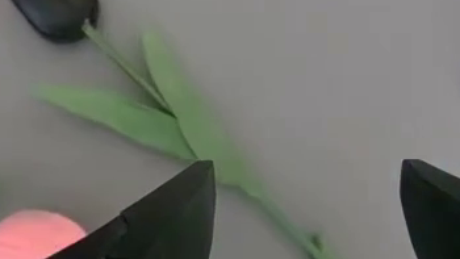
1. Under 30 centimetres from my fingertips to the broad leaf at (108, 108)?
Yes
